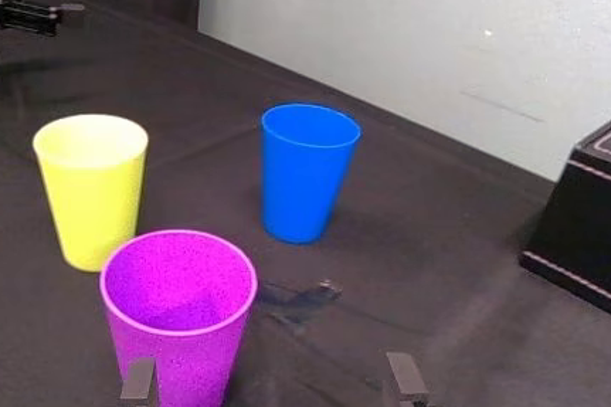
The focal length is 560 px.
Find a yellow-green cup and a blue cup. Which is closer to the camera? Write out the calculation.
Yellow-green cup: pixel (92, 193), depth ≈ 30.5 cm
Blue cup: pixel (308, 172), depth ≈ 34.9 cm
Comparison: 30.5 < 34.9
Closer to the camera: yellow-green cup
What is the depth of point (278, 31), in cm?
101.8
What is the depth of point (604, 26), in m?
0.643
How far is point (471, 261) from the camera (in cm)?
39.1
